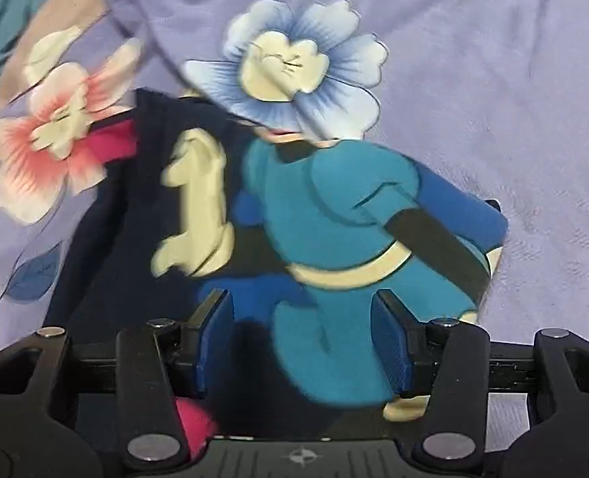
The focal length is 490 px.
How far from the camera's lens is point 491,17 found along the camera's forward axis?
0.244m

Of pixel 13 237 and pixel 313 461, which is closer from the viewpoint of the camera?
pixel 313 461

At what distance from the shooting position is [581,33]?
0.713ft

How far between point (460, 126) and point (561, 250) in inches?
3.12

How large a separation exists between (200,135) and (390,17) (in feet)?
0.444

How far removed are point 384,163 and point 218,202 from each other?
7.4cm

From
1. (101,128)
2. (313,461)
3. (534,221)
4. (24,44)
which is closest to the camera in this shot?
(313,461)

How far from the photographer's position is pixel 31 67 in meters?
0.391

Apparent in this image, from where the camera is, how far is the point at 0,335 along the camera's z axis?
288 mm

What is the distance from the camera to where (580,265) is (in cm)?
18.1

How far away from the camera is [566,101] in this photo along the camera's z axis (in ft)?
0.686

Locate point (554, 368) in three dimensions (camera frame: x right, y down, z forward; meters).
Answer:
(0.045, 0.023, 0.077)

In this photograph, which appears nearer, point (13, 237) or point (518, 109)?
point (518, 109)

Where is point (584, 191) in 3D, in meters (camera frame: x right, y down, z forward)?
(0.124, -0.018, 0.190)

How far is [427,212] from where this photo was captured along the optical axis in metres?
0.198

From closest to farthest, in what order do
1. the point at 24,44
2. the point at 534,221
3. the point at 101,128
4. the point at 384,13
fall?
the point at 534,221, the point at 384,13, the point at 101,128, the point at 24,44

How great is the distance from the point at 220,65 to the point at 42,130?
0.152 m

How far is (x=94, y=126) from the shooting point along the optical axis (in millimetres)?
331

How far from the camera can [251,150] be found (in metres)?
0.223

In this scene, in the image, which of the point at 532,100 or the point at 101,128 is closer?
the point at 532,100

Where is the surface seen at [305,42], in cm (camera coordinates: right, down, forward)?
(0.7, -11.9, 29.0)

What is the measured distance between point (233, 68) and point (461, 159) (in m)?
0.158

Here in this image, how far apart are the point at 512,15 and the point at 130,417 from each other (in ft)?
0.878
